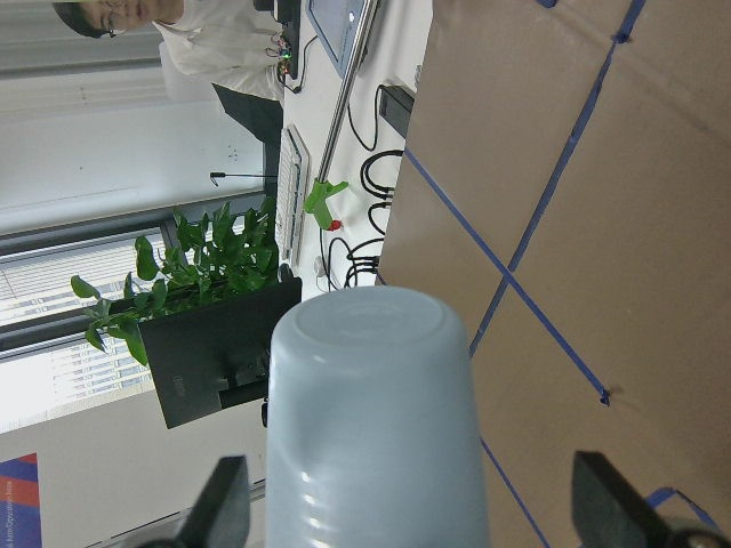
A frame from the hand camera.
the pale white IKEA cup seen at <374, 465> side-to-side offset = Left by 1.0 cm.
